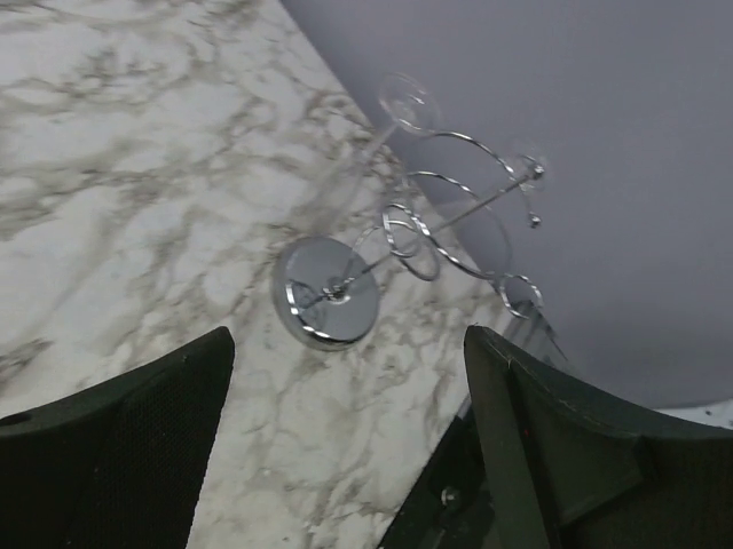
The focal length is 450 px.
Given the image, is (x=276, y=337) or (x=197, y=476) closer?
(x=197, y=476)

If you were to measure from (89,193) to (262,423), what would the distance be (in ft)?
0.960

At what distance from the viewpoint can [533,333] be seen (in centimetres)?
80.1

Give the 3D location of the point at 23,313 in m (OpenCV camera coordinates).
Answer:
(-0.298, 0.029, 0.381)

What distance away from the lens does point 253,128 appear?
599 millimetres

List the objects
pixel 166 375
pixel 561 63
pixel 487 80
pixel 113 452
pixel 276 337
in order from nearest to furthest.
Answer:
pixel 113 452 → pixel 166 375 → pixel 276 337 → pixel 561 63 → pixel 487 80

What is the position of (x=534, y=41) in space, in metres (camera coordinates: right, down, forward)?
(0.220, -0.321, 0.597)

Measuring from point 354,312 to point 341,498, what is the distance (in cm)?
21.4

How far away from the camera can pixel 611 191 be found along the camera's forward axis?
64.1cm

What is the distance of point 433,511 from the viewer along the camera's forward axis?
1.810 feet

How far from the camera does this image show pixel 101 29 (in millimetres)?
519

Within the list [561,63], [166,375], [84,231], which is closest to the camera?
[166,375]

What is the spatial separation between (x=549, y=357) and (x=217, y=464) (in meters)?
0.601

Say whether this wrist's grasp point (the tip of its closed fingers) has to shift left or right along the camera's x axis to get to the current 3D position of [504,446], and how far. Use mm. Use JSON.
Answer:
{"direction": "right", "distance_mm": 39}

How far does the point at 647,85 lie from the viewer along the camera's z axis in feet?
1.807

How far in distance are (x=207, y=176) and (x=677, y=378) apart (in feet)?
2.563

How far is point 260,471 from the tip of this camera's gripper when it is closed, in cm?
36.4

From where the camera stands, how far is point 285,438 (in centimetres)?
47.8

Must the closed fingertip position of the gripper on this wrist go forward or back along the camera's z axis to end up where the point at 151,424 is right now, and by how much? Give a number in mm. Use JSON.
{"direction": "back", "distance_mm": 58}

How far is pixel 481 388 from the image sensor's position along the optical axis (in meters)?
0.129

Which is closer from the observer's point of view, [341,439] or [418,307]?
[341,439]

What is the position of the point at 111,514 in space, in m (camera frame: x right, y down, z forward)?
(-0.045, 0.041, 0.077)

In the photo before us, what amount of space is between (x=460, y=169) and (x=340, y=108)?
22.2 cm

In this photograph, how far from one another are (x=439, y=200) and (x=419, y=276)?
17.8 centimetres

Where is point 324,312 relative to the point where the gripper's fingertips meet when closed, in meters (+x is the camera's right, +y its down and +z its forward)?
(-0.048, 0.020, 0.391)

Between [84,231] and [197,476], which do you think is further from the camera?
[84,231]

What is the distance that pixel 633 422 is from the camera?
0.069m
